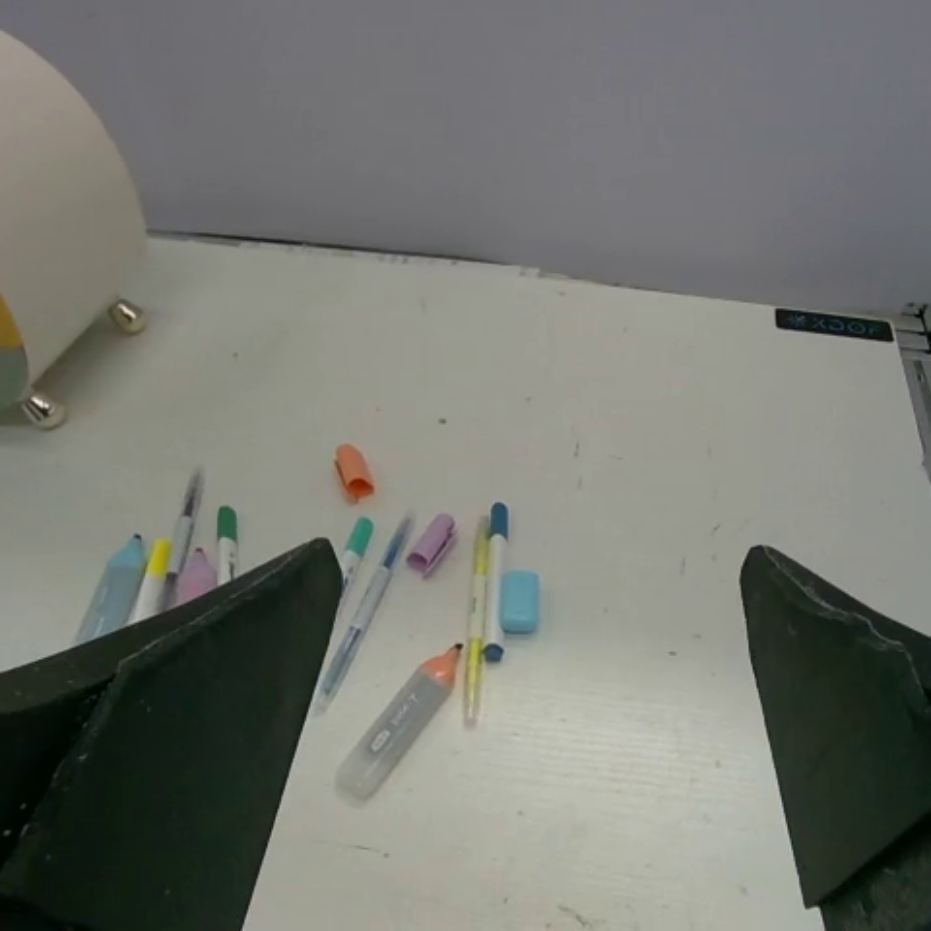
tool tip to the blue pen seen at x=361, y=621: 36.8 centimeters
